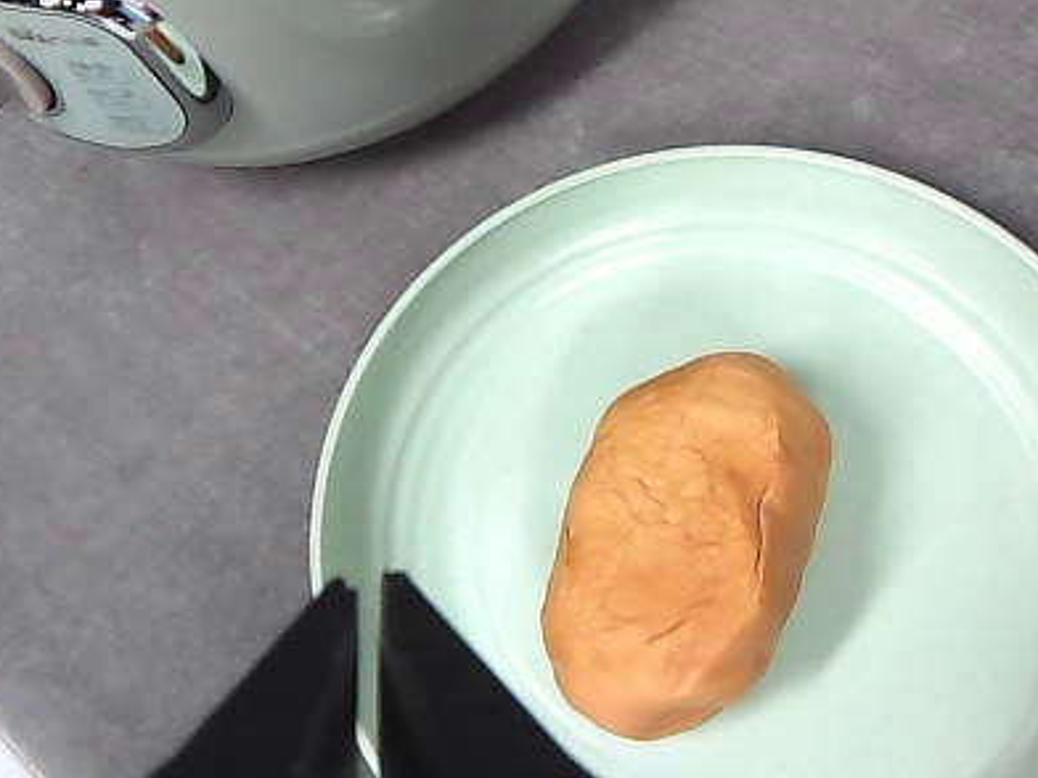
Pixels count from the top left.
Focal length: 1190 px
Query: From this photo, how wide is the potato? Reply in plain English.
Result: The span of the potato from edge to edge is 55 millimeters.
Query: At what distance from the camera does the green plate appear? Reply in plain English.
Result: The green plate lies at roughly 295 millimeters from the camera.
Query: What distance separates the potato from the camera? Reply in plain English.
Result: The potato is at a depth of 263 millimeters.
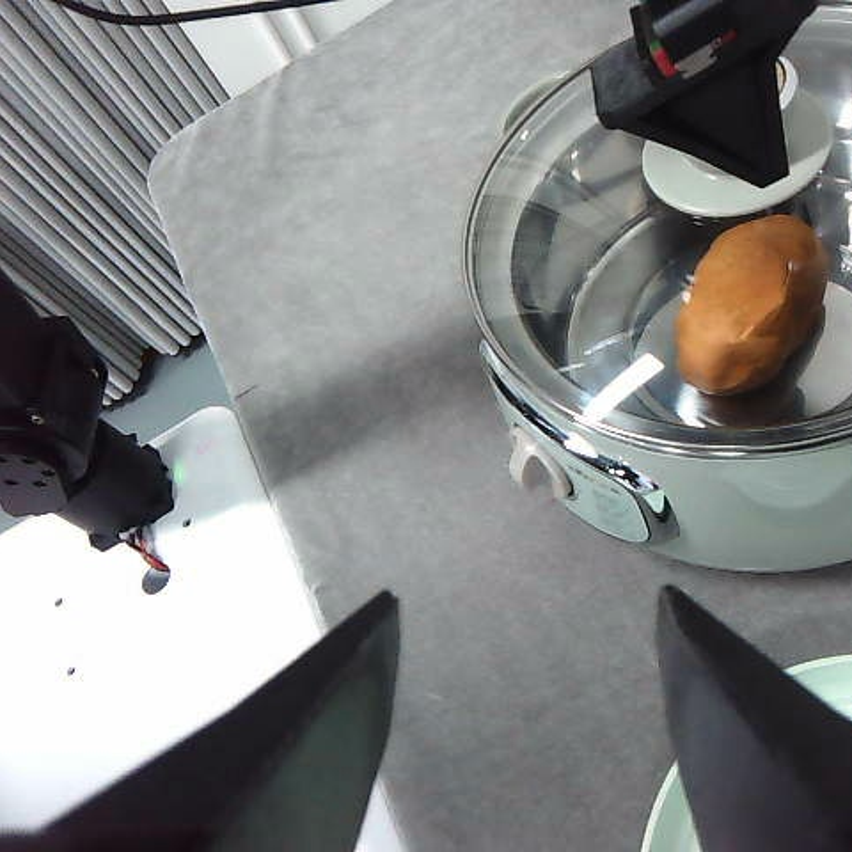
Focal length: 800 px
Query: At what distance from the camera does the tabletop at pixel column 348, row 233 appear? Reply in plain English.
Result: The tabletop lies at roughly 603 millimeters from the camera.
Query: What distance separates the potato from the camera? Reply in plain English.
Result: The potato is at a depth of 350 millimeters.
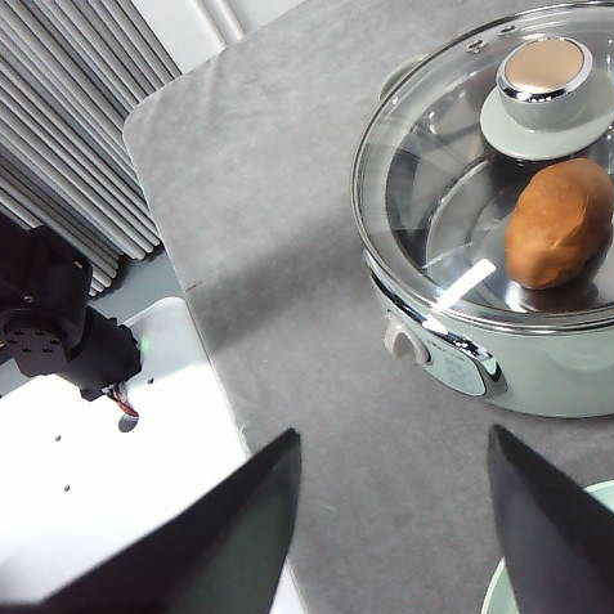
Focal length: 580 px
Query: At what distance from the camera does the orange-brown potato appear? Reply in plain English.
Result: The orange-brown potato lies at roughly 351 millimeters from the camera.
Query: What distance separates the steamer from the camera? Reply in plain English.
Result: The steamer is at a depth of 291 millimeters.
